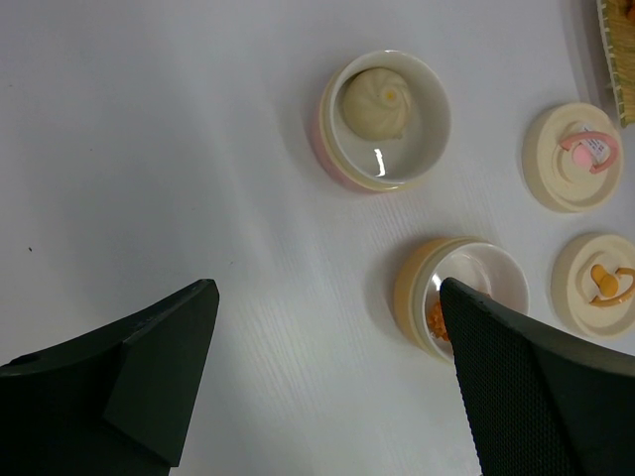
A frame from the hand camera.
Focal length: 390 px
Give an estimate of the distance between the spot at pixel 597,127 and the spot at pixel 273,79. In cm, please. Number only.

34

I'd like the distance from the camera to the spot at pixel 273,79. In cm, please. Number only.

34

Estimate how far from the lens the spot at pixel 554,161 is. In cm, please. Number only.

40

From the camera, how far is the spot at pixel 335,401? In cm, please. Number only.

36

How far off is the spot at pixel 597,127 from whoever took this picture? In cm, please. Number only.

41

